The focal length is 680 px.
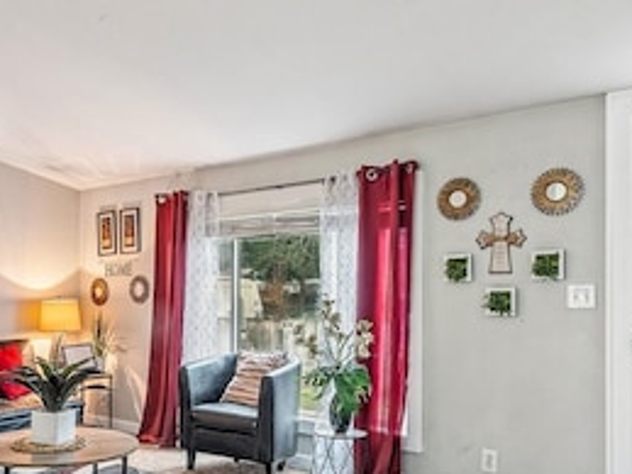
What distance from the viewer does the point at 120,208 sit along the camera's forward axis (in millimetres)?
5749

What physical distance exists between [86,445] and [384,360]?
6.31ft

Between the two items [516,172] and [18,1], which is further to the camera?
[516,172]

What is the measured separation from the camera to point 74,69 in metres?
3.67

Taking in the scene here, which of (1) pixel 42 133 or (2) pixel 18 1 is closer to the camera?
(2) pixel 18 1

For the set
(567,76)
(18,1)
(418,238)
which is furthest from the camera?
(418,238)

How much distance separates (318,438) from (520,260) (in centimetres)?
157

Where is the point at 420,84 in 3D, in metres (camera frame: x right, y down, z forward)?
(0.50, -0.76, 3.73)

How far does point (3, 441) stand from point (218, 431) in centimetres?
151

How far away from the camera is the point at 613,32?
3180mm

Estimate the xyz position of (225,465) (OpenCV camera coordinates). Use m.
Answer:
(-0.64, 1.58, 4.52)

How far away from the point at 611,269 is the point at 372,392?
1.46 meters

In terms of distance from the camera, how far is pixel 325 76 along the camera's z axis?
3660mm

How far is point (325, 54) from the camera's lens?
3428mm

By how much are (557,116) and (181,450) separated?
331 cm

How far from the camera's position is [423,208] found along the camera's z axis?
4.31 metres

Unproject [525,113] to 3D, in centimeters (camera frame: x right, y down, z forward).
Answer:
(109, -64, 403)

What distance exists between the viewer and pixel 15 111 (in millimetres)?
4315

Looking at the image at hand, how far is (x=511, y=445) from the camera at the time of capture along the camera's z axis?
12.8 feet

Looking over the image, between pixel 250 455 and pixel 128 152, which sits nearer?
pixel 250 455

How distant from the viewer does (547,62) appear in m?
3.46

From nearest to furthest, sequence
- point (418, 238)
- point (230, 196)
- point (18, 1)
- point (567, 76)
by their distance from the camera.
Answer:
point (18, 1) < point (567, 76) < point (418, 238) < point (230, 196)

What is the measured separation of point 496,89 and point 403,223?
929 millimetres
